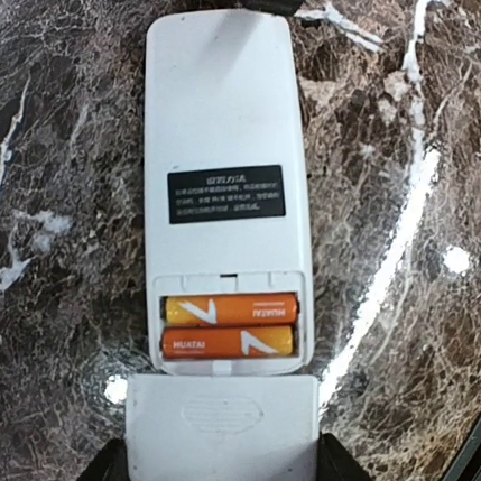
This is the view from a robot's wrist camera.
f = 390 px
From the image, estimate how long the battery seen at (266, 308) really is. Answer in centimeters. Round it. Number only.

4

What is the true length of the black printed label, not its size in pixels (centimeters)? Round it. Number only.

4

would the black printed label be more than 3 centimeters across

no

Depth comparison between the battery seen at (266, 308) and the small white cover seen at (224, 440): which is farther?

battery

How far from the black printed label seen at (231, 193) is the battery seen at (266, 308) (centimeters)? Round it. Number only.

4

